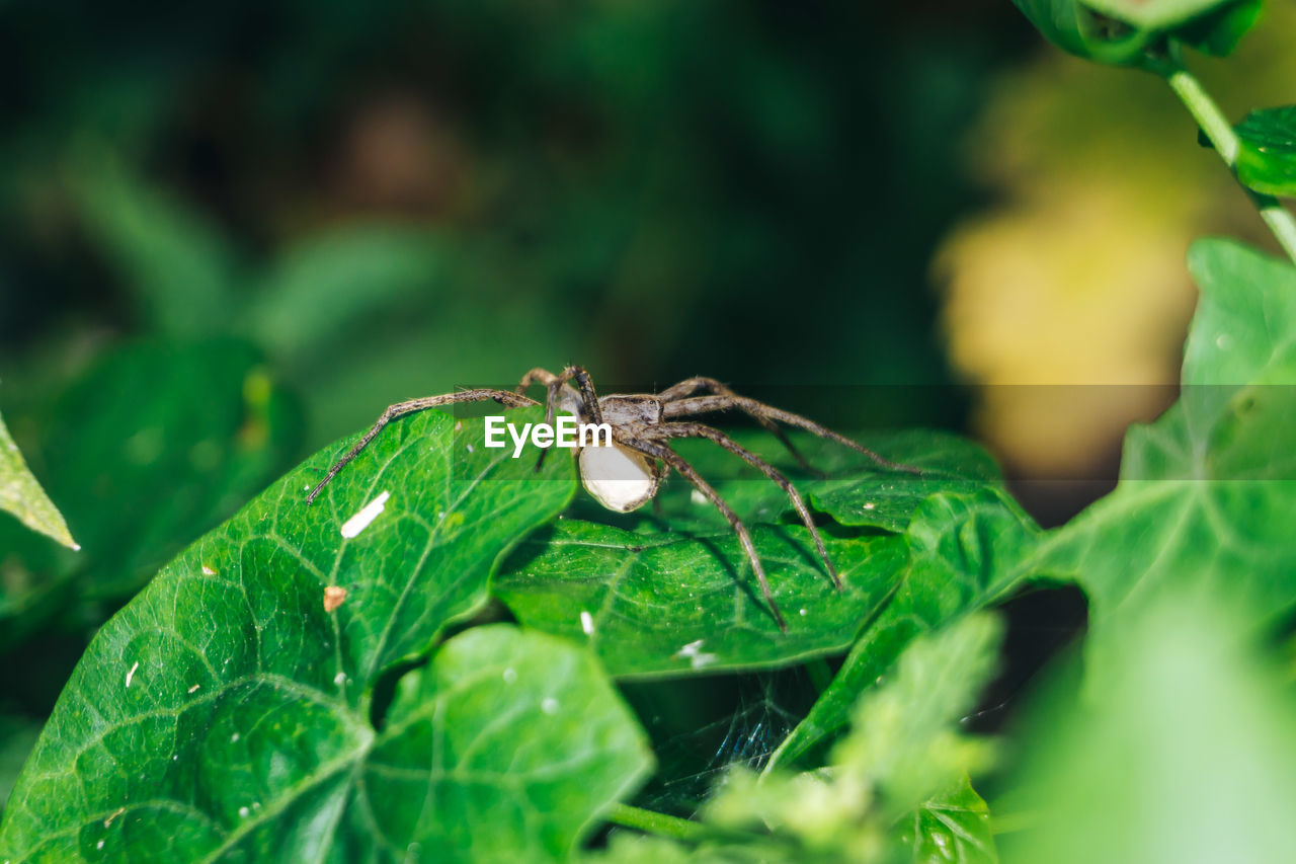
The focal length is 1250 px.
The camera depth at the spider at pixel 648,444 is 9.6 cm.
